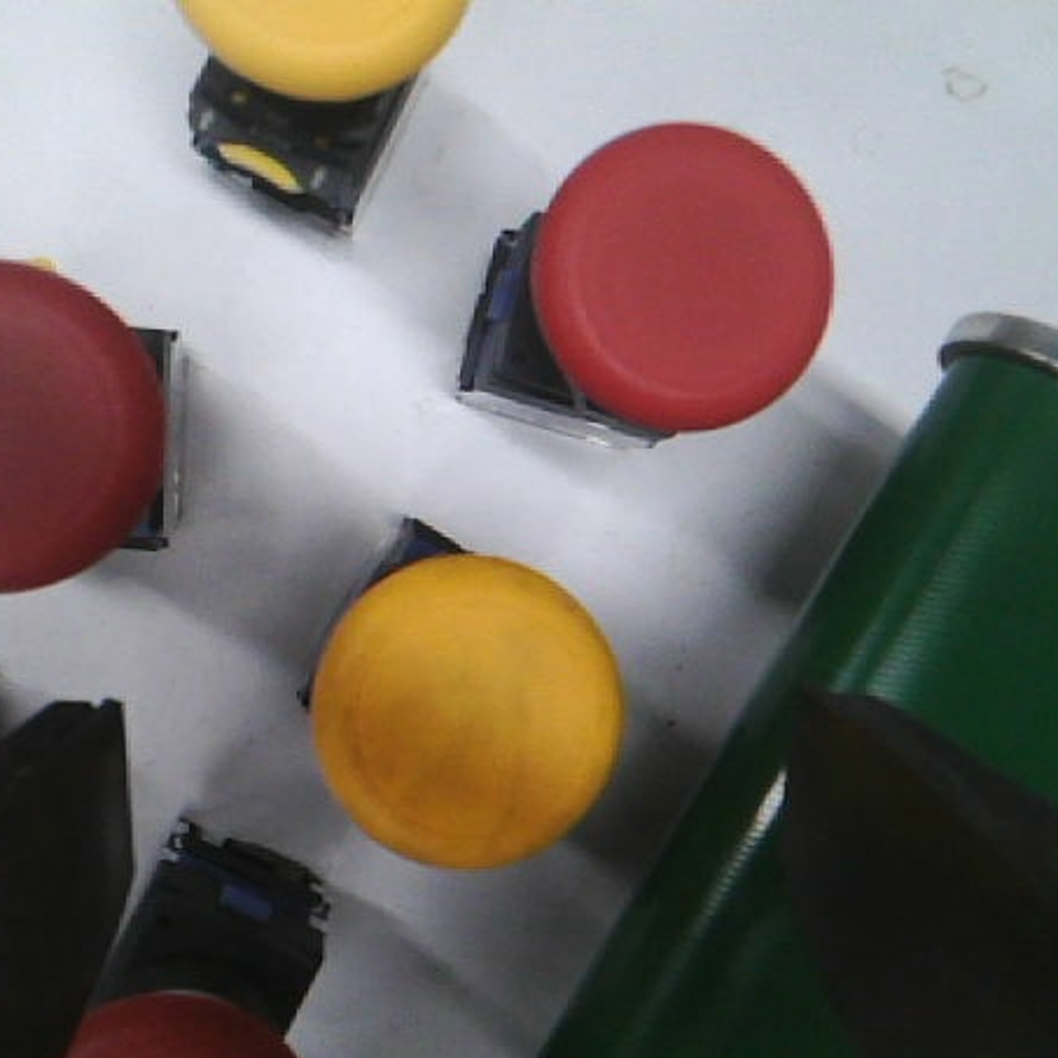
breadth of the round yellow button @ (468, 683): 1.5 in
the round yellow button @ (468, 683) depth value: 5.4 in
